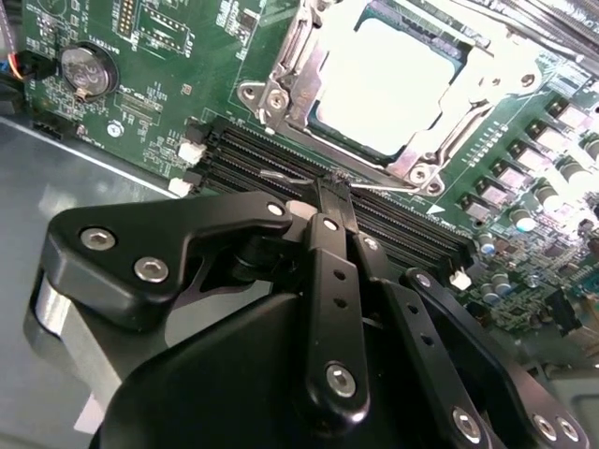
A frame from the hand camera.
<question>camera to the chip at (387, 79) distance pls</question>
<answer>Estimated at 139 mm.</answer>
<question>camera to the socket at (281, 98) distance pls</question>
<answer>Estimated at 151 mm.</answer>
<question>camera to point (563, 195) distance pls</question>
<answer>Estimated at 165 mm.</answer>
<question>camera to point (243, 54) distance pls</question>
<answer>Estimated at 148 mm.</answer>
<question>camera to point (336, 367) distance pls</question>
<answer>Estimated at 66 mm.</answer>
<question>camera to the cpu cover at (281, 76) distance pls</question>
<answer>Estimated at 146 mm.</answer>
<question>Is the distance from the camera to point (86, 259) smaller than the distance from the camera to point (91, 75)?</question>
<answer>yes</answer>
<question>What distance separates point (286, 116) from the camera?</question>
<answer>It's roughly 155 mm from the lens.</answer>
